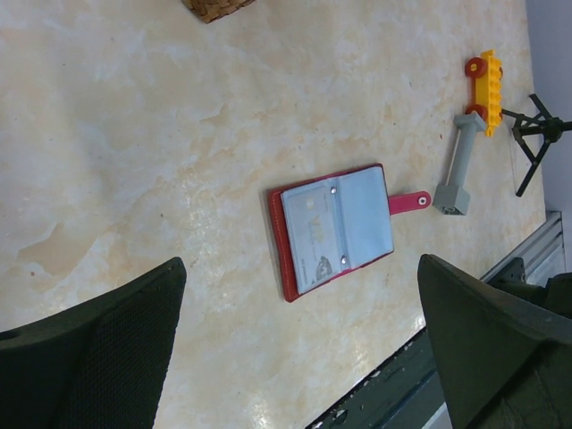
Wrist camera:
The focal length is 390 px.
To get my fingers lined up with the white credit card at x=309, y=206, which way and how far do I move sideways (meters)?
Right 0.005m.
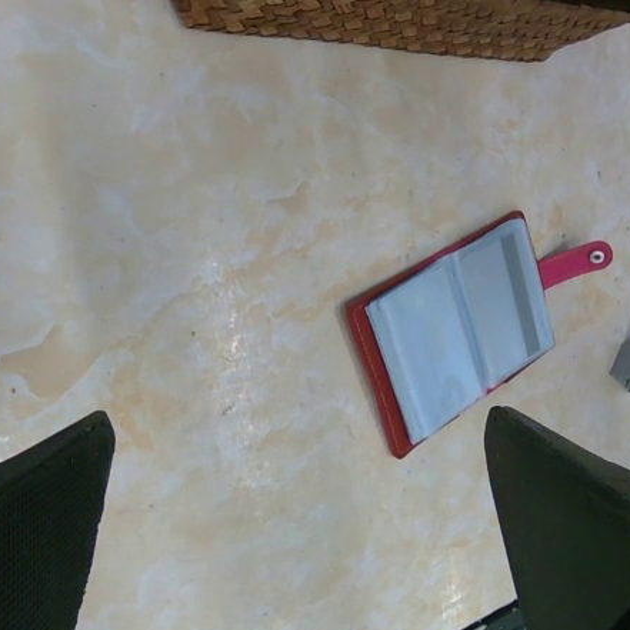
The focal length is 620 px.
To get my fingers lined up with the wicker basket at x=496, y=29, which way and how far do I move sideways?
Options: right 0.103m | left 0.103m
right 0.103m
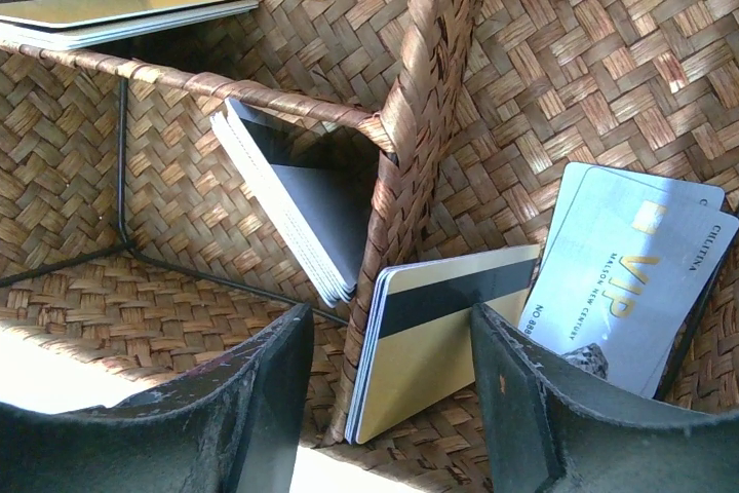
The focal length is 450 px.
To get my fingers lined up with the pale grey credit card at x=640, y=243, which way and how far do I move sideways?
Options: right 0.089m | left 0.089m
right 0.089m
